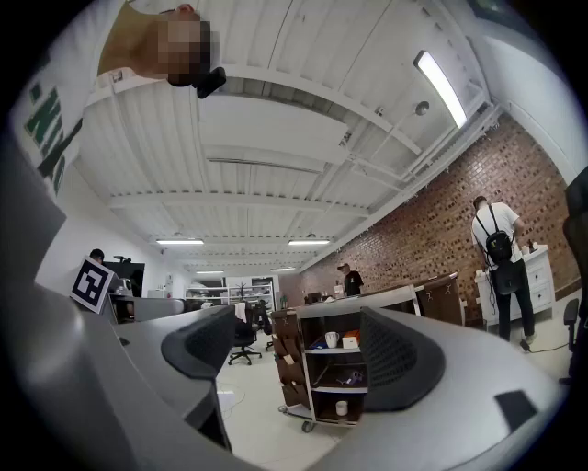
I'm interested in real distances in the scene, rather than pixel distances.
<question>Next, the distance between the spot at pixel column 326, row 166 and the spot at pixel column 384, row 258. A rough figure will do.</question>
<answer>About 2.4 m.</answer>
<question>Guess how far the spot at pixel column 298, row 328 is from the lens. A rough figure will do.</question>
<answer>About 0.9 m.</answer>
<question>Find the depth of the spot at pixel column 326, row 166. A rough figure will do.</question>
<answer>About 2.0 m.</answer>
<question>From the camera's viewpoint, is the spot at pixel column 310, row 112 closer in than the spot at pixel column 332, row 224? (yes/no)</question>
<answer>Yes.</answer>
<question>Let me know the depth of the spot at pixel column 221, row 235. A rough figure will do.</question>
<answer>About 3.5 m.</answer>
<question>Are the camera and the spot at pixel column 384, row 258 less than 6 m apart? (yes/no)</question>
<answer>Yes.</answer>
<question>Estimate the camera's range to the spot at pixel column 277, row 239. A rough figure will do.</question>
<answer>About 4.1 m.</answer>
